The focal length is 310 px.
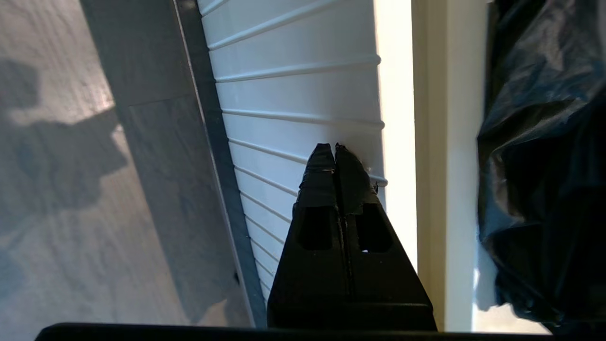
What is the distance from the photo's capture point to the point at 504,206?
13.2 centimetres

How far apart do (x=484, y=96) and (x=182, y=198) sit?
1.490 ft

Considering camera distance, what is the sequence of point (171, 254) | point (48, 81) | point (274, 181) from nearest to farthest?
point (274, 181)
point (48, 81)
point (171, 254)

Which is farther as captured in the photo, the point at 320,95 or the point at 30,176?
the point at 30,176

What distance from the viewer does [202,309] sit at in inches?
21.36

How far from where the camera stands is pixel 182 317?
1.705 ft

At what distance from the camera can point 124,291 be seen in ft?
1.507

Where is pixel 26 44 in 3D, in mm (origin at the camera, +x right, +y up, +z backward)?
(-320, 144, -348)

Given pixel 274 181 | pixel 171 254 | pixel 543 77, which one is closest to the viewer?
pixel 543 77

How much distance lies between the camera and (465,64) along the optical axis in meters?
0.120

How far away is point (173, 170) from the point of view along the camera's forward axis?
1.541 feet

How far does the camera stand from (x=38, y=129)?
14.46 inches

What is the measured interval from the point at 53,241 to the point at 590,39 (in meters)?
0.536

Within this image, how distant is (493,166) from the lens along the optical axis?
12.9cm

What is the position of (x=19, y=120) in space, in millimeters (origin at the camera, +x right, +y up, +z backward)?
(-337, 59, -356)

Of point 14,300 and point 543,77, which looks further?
point 14,300

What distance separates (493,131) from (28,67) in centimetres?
47.1

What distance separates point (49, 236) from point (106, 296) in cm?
12.1

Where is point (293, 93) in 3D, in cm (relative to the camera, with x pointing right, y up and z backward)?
(-0.6, 3.7, -14.6)

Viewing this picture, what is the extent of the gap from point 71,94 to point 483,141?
0.453m

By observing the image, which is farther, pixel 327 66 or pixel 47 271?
pixel 47 271

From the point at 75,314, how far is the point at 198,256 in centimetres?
17.9

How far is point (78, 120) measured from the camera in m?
0.388
